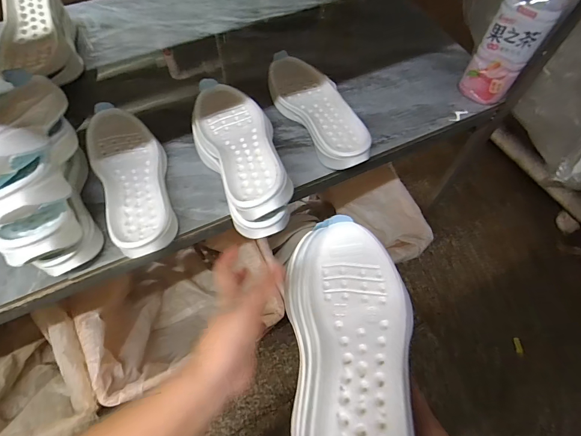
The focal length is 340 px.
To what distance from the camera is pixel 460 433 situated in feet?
4.000

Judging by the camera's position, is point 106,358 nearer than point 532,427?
Yes

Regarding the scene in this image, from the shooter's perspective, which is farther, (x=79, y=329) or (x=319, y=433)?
(x=79, y=329)

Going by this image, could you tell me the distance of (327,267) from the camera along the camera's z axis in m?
0.385

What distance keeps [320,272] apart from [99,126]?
0.423m

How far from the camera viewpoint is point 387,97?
2.084 feet

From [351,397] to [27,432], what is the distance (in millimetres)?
818

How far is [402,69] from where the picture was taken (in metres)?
0.675

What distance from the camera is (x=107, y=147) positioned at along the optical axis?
54.0 cm

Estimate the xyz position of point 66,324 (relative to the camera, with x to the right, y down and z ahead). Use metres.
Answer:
(-0.521, 0.247, 0.808)

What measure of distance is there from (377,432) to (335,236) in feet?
0.617

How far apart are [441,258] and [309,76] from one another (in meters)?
1.207

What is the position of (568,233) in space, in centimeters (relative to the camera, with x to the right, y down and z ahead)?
(126.3, 6.6, 155.9)

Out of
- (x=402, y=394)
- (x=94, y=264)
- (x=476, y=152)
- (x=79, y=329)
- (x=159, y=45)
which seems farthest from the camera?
(x=476, y=152)

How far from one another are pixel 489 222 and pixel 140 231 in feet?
5.364

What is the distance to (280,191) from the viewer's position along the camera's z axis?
0.417 meters

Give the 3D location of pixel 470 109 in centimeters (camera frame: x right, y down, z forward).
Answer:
(33.3, -20.1, 63.1)

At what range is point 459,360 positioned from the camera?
131.9cm

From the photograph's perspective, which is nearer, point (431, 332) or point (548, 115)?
point (548, 115)

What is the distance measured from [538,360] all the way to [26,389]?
68.61 inches

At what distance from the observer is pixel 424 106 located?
24.83 inches

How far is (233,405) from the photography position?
48.45 inches

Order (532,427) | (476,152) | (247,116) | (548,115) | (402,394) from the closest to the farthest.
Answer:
(402,394)
(247,116)
(548,115)
(532,427)
(476,152)
